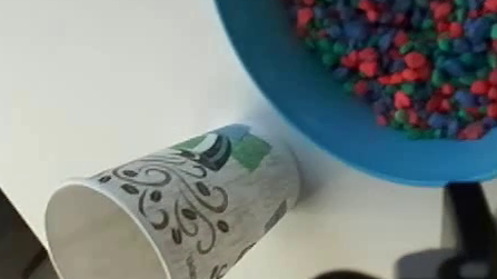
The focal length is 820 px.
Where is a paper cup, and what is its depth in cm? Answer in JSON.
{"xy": [155, 222], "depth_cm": 36.4}
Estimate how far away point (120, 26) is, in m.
0.489
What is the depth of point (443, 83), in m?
0.330
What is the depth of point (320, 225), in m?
0.463
